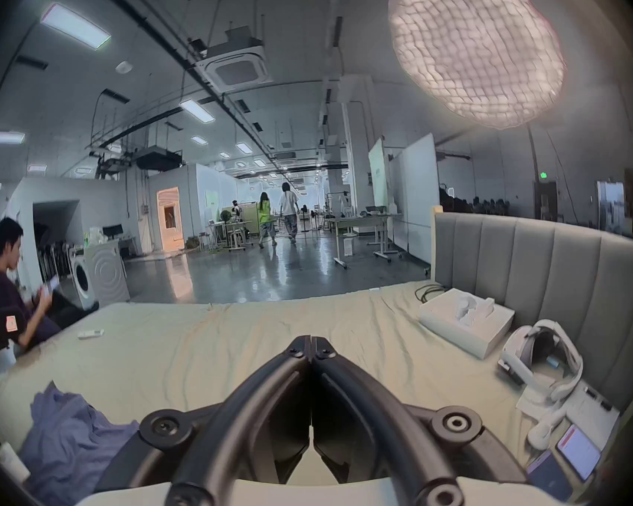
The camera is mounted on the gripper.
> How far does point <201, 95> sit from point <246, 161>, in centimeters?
Best guess: 352.3 cm.
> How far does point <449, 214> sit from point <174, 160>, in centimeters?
Best guess: 794.7 cm.
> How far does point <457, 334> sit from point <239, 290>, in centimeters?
Best guess: 258.6 cm.
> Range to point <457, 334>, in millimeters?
502 mm or so.
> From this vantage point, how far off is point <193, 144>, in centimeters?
Somewhere near 613.1 cm.
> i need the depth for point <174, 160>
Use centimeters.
575.6 cm.
